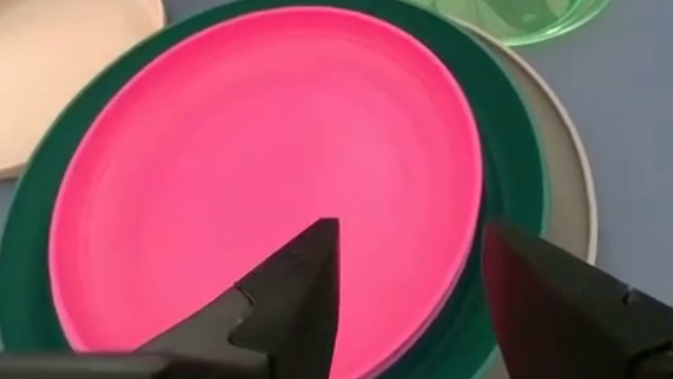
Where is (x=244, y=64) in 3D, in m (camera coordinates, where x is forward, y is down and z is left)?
(0.288, -0.067, 0.049)

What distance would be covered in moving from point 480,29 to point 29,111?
0.942 ft

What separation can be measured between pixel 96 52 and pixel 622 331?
37.6 cm

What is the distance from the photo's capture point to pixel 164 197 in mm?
274

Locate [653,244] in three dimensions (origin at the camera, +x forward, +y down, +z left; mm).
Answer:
(236, 25, -142)

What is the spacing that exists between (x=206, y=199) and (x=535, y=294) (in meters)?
0.21

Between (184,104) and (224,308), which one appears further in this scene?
(184,104)

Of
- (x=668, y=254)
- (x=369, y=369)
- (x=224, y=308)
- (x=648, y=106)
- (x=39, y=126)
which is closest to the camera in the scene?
(x=224, y=308)

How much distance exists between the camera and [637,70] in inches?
11.21

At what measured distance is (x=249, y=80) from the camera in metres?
0.29

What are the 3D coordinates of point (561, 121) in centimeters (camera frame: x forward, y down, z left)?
(25.6, -3.3, -11.0)

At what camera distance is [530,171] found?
0.23 m

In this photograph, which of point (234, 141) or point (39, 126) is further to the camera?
point (39, 126)

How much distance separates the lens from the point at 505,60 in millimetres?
282

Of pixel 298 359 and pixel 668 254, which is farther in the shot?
pixel 668 254

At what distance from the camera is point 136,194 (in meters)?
0.28

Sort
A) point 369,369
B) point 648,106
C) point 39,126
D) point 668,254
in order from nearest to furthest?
point 369,369
point 668,254
point 648,106
point 39,126

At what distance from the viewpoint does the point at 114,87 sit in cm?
30.1

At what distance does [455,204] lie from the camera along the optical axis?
8.70 inches

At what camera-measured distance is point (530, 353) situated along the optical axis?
0.09 meters

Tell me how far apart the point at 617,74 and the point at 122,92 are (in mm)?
266

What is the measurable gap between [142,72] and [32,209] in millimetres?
86

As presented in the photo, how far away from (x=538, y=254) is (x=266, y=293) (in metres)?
0.04
